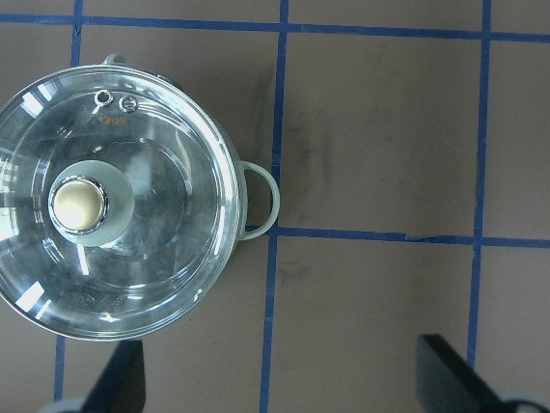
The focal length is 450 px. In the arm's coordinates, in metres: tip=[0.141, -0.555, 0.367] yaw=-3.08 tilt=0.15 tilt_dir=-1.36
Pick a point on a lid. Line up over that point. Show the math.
Lid: pixel (102, 193)
Where the gripper would land: (262, 247)
Gap right in the picture ~ -0.122 m
Gap up in the picture ~ 0.060 m
Picture right, in the arm's axes = (cos(yaw), sin(yaw)) = (cos(-3.08), sin(-3.08)) = (-0.998, -0.062)
Picture up, in the arm's axes = (-sin(yaw), cos(yaw)) = (0.062, -0.998)
Move = gap right * picture right + gap up * picture up = -0.122 * (-0.998, -0.062) + 0.060 * (0.062, -0.998) = (0.125, -0.052) m
New position = tip + move = (0.141, -0.555) + (0.125, -0.052) = (0.266, -0.607) m
Length of the move = sqrt(0.125**2 + (-0.052)**2) = 0.135 m
Lined up to begin with (within 0.02 m)? 0.135 >= 0.02, so no
